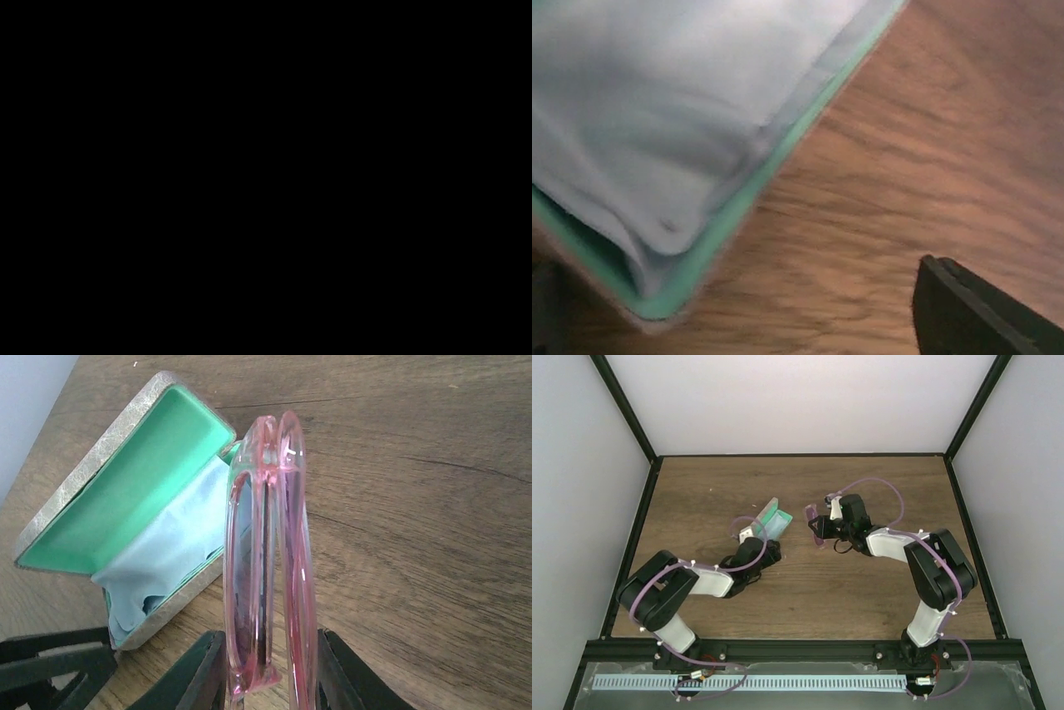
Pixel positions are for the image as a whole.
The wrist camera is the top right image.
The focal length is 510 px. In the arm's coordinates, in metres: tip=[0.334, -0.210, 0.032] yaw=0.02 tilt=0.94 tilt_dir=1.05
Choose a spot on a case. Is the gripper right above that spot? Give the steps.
Case: pixel (596, 275)
Spot straight below the gripper: (710, 288)
Gap right in the picture ≈ -0.024 m
Gap up in the picture ≈ 0.002 m
Picture right, in the arm's axes = (cos(yaw), sin(yaw)) = (cos(0.02), sin(0.02)) = (1.000, 0.020)
Picture up, in the arm's axes = (-sin(yaw), cos(yaw)) = (-0.020, 1.000)
Move = gap right * picture right + gap up * picture up = -0.024 * (1.000, 0.020) + 0.002 * (-0.020, 1.000) = (-0.024, 0.002) m
Goal = tip + move = (0.334, -0.210) + (-0.024, 0.002) = (0.310, -0.208) m
Length of the move = sqrt((-0.024)^2 + 0.002^2) = 0.024 m
Lined up (within 0.02 m)? 0.024 >= 0.02, so no
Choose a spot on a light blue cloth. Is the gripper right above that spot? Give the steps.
Light blue cloth: pixel (654, 62)
Spot straight below the gripper: (710, 288)
Gap right in the picture ≈ -0.014 m
Gap up in the picture ≈ 0.047 m
Picture right, in the arm's axes = (cos(yaw), sin(yaw)) = (cos(0.02), sin(0.02)) = (1.000, 0.020)
Picture up, in the arm's axes = (-sin(yaw), cos(yaw)) = (-0.020, 1.000)
Move = gap right * picture right + gap up * picture up = -0.014 * (1.000, 0.020) + 0.047 * (-0.020, 1.000) = (-0.015, 0.047) m
Goal = tip + move = (0.334, -0.210) + (-0.015, 0.047) = (0.319, -0.163) m
Length of the move = sqrt((-0.015)^2 + 0.047^2) = 0.049 m
Lined up (within 0.02 m)? 0.049 >= 0.02, so no
